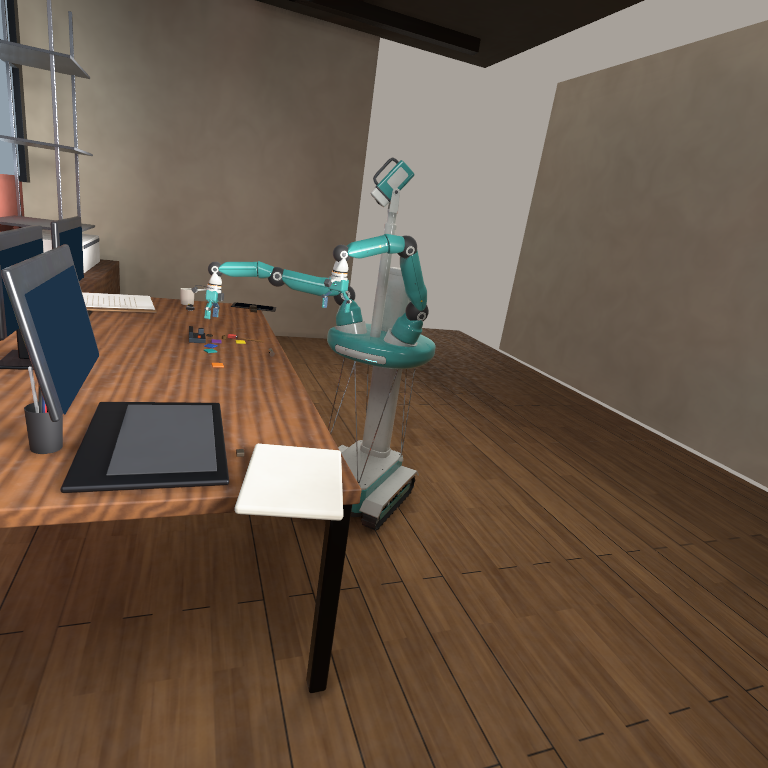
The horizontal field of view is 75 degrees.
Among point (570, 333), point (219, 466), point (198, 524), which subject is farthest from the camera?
point (570, 333)

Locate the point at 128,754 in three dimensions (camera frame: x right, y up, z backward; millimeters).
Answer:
(-704, -1021, -1379)

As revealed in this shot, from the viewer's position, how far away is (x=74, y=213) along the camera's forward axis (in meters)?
4.908

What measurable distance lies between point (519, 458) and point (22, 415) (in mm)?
2996

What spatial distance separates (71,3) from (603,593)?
6.075 metres

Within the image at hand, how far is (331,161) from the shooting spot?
5.536m

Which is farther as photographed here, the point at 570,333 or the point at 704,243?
the point at 570,333

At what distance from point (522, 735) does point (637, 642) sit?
2.486 ft

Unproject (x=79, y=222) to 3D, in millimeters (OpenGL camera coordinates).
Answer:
(-1641, 871, -2697)

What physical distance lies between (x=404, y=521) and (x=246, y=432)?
1.300 meters

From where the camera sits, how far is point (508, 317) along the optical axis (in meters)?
6.893

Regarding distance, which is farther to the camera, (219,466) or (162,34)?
(162,34)

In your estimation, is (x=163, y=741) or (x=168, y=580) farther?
(x=168, y=580)

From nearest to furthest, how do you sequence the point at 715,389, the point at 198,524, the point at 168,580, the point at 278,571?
the point at 168,580
the point at 278,571
the point at 198,524
the point at 715,389

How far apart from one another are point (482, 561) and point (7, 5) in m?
5.521

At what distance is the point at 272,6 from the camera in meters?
4.876

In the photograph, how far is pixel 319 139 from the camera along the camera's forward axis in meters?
5.419

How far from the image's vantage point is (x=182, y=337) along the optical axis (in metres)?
2.559

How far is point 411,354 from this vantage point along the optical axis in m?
2.344

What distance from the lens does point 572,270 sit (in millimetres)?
5753

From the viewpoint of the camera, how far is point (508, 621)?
6.775 feet

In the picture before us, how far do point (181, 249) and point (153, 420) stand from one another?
14.211 ft

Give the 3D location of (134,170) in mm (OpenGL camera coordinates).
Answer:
(-2470, 2114, -4953)
